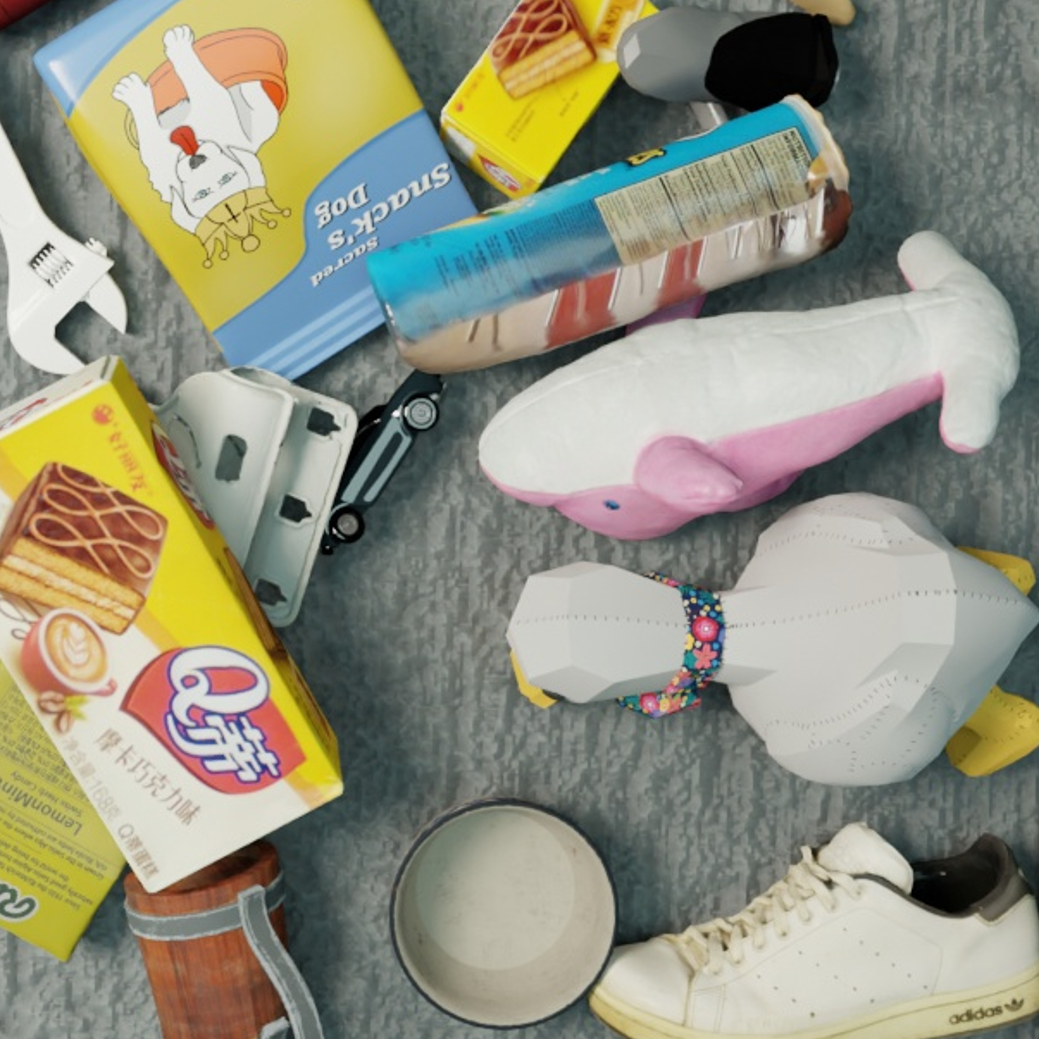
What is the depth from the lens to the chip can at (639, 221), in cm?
77.9
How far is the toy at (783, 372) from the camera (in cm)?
79.5
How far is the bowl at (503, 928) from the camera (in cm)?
82.1
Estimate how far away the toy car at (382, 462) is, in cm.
82.4
